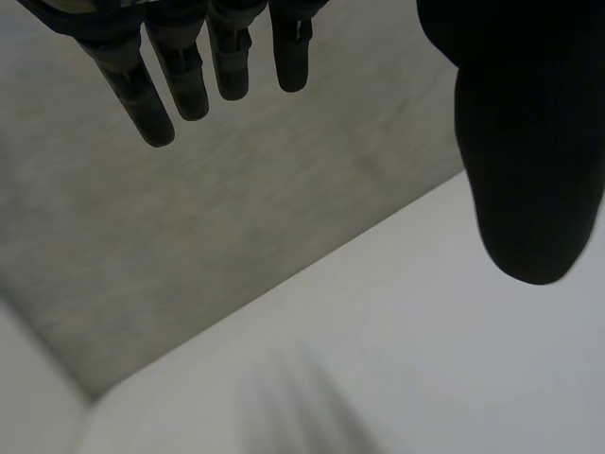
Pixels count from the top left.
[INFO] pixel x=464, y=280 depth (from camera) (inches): 16
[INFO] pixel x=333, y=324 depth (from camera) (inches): 18
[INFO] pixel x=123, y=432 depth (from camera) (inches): 18
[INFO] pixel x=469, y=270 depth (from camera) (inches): 16
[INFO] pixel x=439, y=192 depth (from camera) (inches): 27
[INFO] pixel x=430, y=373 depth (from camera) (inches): 12
